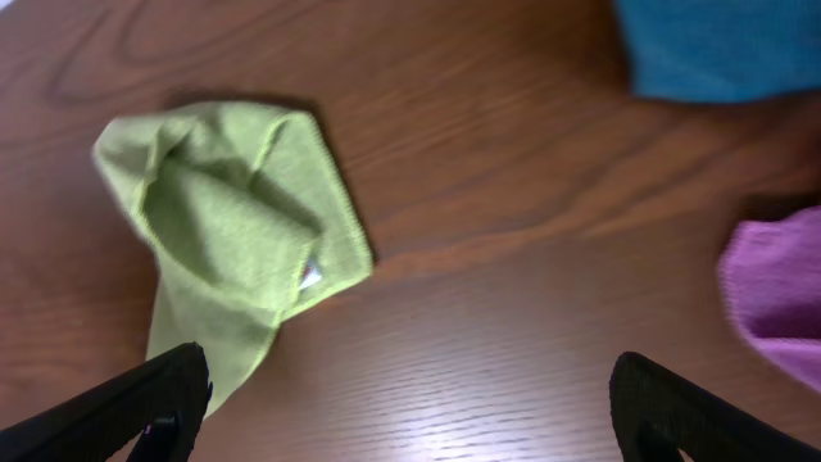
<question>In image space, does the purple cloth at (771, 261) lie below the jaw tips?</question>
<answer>no</answer>
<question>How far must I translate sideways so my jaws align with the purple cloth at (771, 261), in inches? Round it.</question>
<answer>7 inches right</answer>
